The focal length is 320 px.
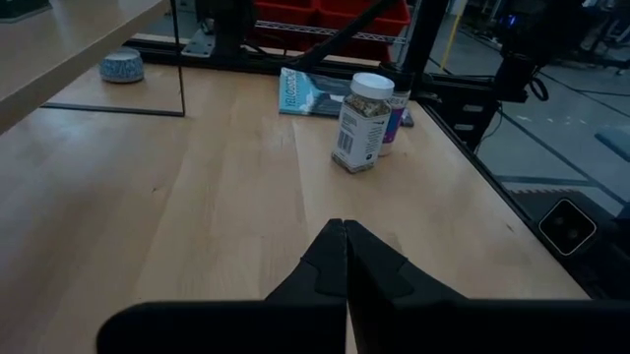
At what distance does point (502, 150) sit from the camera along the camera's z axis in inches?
95.34

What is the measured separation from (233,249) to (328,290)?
21.9 centimetres

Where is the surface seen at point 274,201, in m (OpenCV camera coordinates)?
(-0.044, 0.021, 0.321)

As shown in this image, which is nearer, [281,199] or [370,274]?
[370,274]

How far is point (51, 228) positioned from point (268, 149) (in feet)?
0.730

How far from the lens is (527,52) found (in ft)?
2.096

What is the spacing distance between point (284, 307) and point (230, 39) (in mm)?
628

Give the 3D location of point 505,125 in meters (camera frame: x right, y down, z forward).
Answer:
(1.696, -0.494, 2.857)

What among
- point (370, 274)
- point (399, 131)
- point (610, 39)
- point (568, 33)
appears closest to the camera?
point (370, 274)

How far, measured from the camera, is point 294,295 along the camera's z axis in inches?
2.33

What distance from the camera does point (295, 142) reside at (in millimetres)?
422

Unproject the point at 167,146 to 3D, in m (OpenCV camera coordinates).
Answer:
(-0.174, -0.040, 0.370)

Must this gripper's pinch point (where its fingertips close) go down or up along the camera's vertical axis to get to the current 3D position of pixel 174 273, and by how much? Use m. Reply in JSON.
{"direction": "down", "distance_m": 0.051}

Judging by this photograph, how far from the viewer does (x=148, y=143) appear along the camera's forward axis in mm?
370

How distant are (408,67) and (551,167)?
228.2 cm

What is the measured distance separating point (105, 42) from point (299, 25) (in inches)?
73.64

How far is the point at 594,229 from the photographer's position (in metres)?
0.283

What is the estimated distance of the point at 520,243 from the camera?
0.326 m

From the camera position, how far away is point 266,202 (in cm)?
31.8

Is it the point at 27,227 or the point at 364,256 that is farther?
the point at 27,227

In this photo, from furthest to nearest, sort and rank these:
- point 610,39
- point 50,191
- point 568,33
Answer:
point 610,39, point 568,33, point 50,191

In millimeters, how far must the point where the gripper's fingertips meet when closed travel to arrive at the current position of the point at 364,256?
32

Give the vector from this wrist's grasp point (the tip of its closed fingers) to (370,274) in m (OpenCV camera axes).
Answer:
(0.002, 0.002, -0.040)

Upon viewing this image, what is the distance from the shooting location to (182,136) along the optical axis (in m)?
0.392

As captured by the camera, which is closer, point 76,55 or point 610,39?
point 76,55

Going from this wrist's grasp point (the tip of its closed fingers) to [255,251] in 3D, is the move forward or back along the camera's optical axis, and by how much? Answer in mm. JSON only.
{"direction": "forward", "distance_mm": 157}

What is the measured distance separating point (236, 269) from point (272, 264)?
0.093 feet
